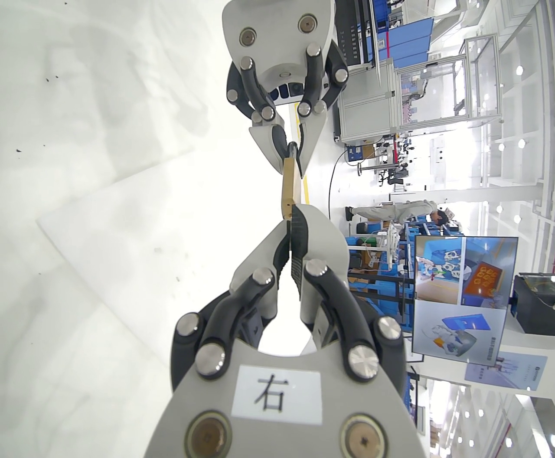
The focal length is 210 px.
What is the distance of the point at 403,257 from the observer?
4080mm

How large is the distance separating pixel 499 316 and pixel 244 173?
256.3 cm

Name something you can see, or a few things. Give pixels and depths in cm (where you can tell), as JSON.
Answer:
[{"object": "brass lock", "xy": [286, 186]}, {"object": "display screen", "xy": [462, 294], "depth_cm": 181.9}, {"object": "shackle", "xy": [294, 151]}]

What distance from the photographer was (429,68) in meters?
2.39

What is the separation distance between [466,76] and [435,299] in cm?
251.6

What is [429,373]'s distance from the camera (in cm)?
363.8

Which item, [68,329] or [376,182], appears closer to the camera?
[68,329]

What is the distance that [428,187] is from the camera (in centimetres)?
586.0

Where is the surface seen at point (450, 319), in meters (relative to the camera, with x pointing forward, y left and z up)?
(1.887, -1.624, -0.966)

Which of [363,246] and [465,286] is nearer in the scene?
[465,286]

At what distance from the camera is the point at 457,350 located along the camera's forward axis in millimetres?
1876

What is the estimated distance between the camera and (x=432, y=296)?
6.417 feet

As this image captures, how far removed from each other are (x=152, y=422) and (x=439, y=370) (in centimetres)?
522.1

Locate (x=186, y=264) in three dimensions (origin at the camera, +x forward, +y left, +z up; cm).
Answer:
(29.2, 13.6, -6.6)

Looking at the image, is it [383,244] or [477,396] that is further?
[477,396]

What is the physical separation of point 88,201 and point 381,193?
7.14 m

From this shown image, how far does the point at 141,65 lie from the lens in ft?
0.78

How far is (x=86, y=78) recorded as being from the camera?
192 millimetres
